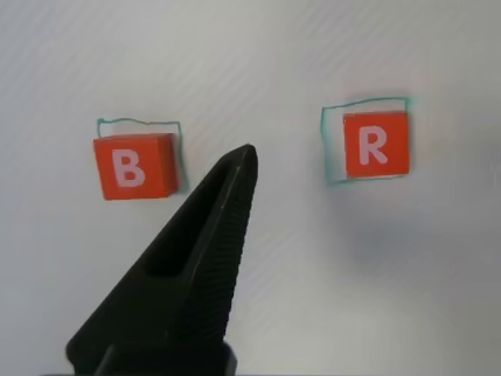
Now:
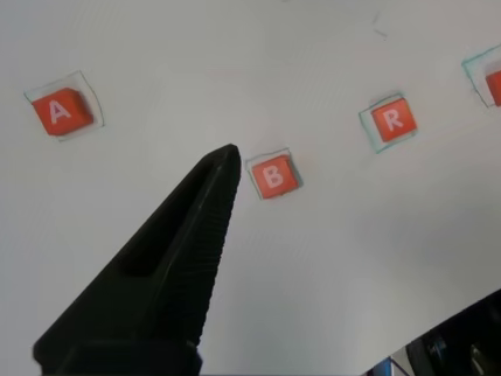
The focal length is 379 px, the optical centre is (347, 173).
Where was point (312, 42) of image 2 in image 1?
out of view
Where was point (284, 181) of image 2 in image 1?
[148, 184]
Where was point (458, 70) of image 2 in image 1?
out of view
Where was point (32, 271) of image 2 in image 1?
out of view
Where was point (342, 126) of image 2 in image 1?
[287, 121]
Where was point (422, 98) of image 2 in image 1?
[441, 122]
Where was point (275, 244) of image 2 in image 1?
[119, 266]
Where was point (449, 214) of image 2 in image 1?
[408, 313]
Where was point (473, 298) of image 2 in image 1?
out of view
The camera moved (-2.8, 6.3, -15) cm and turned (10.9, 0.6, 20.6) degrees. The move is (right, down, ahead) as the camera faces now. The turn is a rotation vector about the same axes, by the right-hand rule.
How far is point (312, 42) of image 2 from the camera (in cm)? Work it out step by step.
In image 1: out of view, so can't triangulate
Estimated depth ≈ 33.3 cm
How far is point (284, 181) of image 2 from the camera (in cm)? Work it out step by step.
In image 1: (148, 184)
Lens distortion: small
Without the rotation = (148, 184) rotated by (-10.9, -0.6, -20.6) degrees = (165, 331)
Disparity in y = 331 − 181 = 150 px
Pixels from centre = 331 − 173 = 158 px
Depth = (focal length × move down − pixels from centre × move ahead) ÷ disparity = (379 × 6.3 − 158 × (-15)) ÷ 150 = (2387.7 − (-2370)) ÷ 150 = 4757.7 ÷ 150 = 31.7 cm
